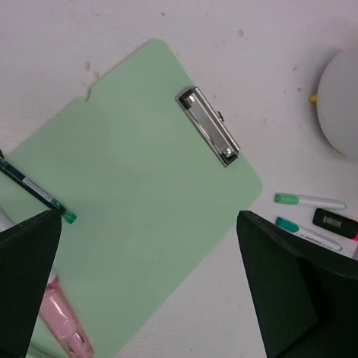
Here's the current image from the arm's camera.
Measured from the camera, the spot at (236,139) is 35.5cm away.
Measured from the camera, the green clipboard at (135,150) is 30.1cm away.
As far as I can tell, the spot at (317,234) is 41.3cm from the camera.
The distance from the spot at (349,349) to the green pen at (2,166) is 26.0cm.
The estimated depth of the spot at (288,28) from the camera is 38.1cm.
